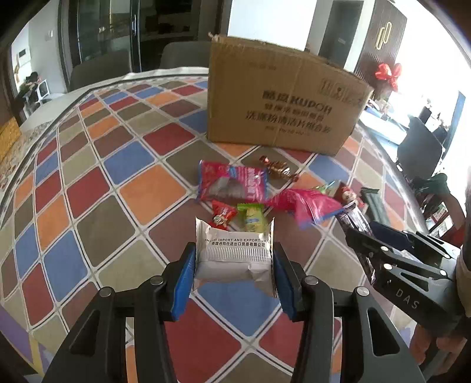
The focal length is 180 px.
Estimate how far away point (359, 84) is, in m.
0.161
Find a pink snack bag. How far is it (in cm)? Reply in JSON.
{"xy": [224, 182], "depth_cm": 20.2}
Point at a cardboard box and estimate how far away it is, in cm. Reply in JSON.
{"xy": [272, 95], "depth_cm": 19.4}
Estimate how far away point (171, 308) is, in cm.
6.0
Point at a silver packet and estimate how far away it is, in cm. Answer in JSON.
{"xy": [226, 255], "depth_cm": 10.3}
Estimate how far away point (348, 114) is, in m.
0.206
